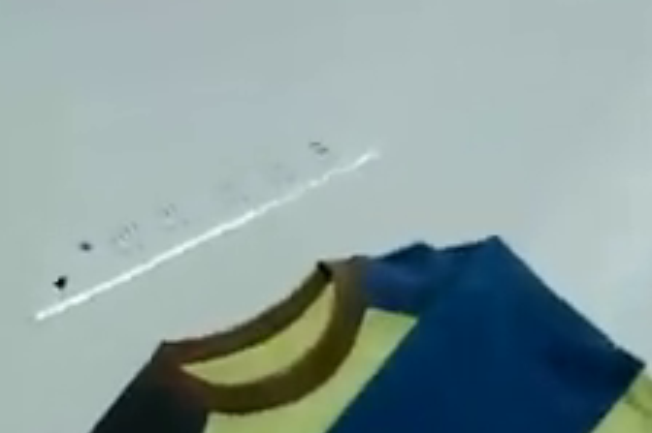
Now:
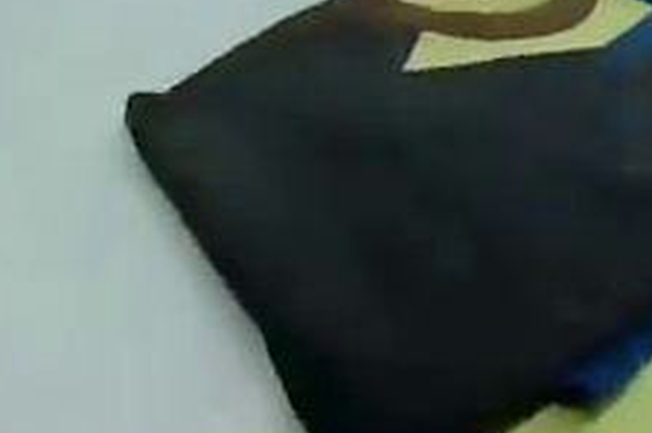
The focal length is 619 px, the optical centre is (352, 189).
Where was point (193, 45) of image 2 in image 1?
out of view
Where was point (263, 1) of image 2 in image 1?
[88, 377]
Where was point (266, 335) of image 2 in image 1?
out of view
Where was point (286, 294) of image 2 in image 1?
out of view
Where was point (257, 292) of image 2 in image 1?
out of view
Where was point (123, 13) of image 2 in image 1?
out of view
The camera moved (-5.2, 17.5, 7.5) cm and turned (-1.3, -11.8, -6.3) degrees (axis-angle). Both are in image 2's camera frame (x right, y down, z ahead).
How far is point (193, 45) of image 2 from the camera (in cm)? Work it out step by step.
Same point in image 1: out of view, so can't triangulate
Depth by eye: about 24.9 cm
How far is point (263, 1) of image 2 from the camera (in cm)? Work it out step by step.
Same point in image 1: (88, 377)
Lens distortion: too large to triangulate
Depth by eye: about 27.6 cm
